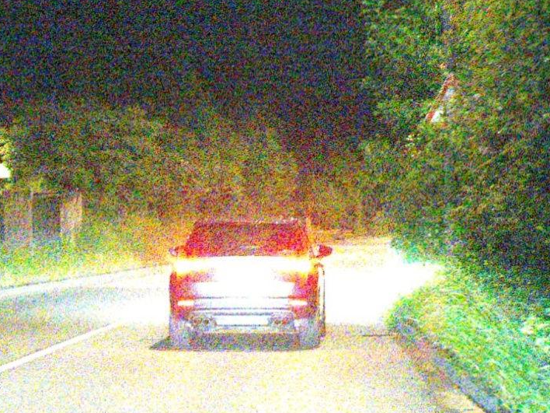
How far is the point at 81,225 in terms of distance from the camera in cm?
6783

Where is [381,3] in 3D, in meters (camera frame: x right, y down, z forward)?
(1.88, -3.55, 47.07)

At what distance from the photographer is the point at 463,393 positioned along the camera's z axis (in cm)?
2370

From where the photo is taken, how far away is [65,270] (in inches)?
2292

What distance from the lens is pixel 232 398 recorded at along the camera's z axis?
2273 cm

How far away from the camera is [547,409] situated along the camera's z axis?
19330mm

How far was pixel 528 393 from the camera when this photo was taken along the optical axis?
20054mm

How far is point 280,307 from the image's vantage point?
99.5ft

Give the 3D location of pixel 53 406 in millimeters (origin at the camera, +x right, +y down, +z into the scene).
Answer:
(-1796, 1609, 21552)

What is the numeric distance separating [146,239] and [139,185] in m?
4.67

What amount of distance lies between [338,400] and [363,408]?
4.55 feet

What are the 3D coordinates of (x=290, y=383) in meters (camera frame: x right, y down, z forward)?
(0.15, 1.65, 24.98)

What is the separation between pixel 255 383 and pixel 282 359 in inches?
152

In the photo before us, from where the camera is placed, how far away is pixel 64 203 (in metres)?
64.7

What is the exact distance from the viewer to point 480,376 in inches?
954
